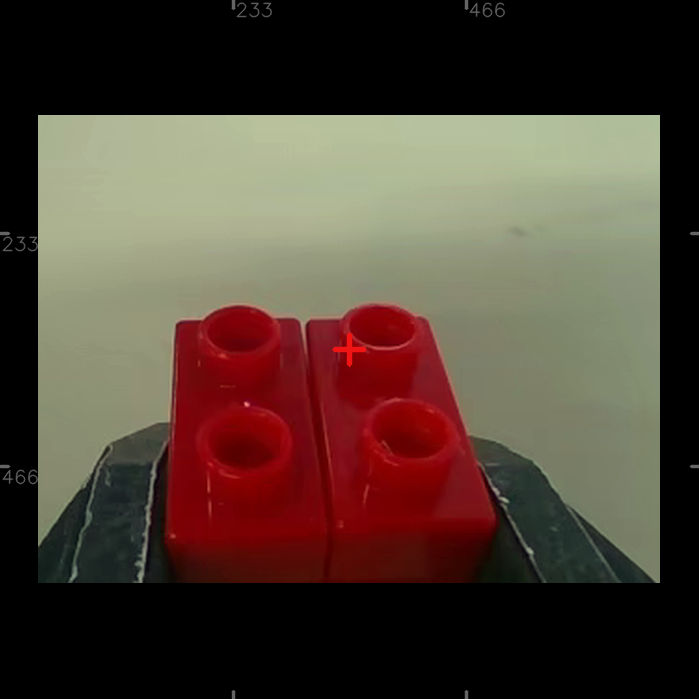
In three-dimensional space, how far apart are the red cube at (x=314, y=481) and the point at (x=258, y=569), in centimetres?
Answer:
approx. 1 centimetre
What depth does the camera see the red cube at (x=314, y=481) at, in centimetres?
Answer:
approx. 7 centimetres
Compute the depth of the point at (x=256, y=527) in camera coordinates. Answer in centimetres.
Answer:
approx. 7 centimetres
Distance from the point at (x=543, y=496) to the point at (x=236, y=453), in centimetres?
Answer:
approx. 3 centimetres
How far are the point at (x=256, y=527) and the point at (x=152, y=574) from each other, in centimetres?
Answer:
approx. 1 centimetre
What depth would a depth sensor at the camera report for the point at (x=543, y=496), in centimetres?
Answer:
approx. 7 centimetres
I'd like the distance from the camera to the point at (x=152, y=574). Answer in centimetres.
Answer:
approx. 6 centimetres
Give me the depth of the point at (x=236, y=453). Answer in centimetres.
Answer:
approx. 7 centimetres
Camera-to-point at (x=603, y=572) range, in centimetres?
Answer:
approx. 7 centimetres
